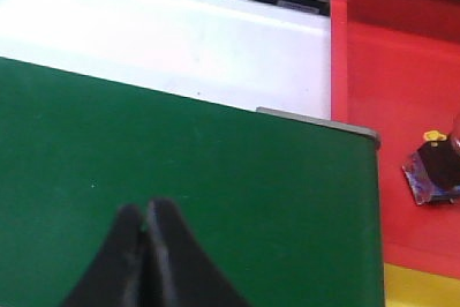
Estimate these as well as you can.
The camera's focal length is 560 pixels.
How far sideways must you move the gripper to be aligned with the red tray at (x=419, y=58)? (in metres) Number only. Count right as positive. Answer: +0.237
Let me know the depth of the red tray. (in metres) Number only. Answer: 0.487
